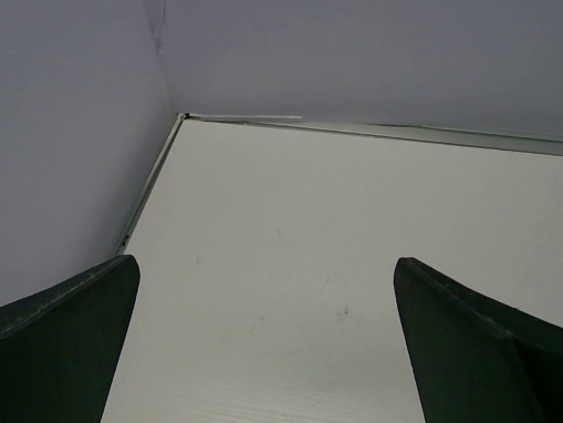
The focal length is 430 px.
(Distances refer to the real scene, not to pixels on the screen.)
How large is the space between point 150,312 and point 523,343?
483 mm

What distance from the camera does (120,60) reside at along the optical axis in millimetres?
561

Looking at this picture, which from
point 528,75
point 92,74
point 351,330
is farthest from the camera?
point 528,75

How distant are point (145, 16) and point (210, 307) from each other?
41.1 centimetres

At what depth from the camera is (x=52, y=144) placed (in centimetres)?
45.9

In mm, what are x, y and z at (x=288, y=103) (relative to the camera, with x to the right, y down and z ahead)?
(10, -171, 686)

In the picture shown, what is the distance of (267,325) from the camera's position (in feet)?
1.602

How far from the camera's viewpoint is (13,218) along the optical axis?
1.377 ft

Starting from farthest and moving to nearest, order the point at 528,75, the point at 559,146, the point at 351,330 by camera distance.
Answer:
the point at 559,146
the point at 528,75
the point at 351,330

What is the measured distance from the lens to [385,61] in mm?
595

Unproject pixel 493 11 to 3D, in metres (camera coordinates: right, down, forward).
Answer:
(0.253, -0.238, 0.513)

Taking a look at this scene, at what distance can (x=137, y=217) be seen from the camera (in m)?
0.599

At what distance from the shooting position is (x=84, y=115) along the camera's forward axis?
0.505 meters

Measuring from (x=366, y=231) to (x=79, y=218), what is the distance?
0.356m

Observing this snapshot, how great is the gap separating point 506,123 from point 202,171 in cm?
45.4

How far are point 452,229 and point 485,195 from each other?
0.078 metres

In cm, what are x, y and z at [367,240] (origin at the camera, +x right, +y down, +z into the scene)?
(10.9, 3.7, 54.9)

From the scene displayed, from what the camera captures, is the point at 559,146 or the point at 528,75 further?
the point at 559,146

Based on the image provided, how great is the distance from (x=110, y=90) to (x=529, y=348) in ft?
1.874

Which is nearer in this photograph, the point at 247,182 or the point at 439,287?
the point at 439,287

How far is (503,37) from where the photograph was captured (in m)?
0.535

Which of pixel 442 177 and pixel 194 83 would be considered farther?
pixel 194 83

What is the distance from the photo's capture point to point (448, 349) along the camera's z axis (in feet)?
0.335
